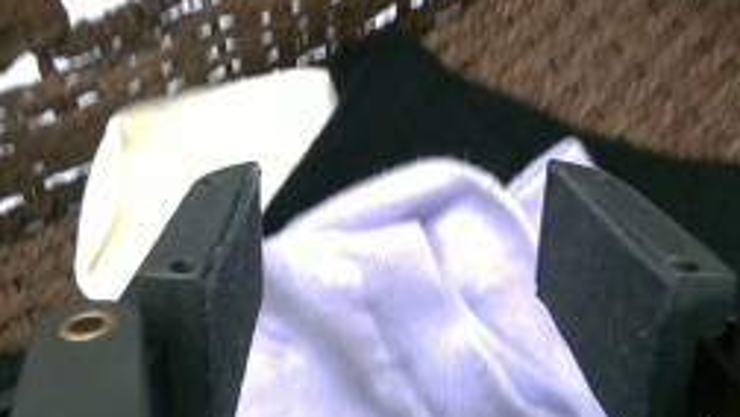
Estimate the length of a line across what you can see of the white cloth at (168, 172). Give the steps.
Actual size: about 9.1 cm
Endpoints: (81, 229), (325, 71)
Size in the image = sqrt((325 - 81)^2 + (229 - 71)^2) = 291 px
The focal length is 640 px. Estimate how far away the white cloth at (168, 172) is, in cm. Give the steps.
Distance = focal length * actual size / size in the image = 640 * 9.1 / 291 = 20.0 cm
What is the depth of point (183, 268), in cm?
7.7
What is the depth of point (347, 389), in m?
0.149
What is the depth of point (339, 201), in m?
0.152
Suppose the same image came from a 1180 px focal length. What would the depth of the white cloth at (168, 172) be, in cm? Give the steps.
Distance = focal length * actual size / size in the image = 1180 * 9.1 / 291 = 36.9 cm
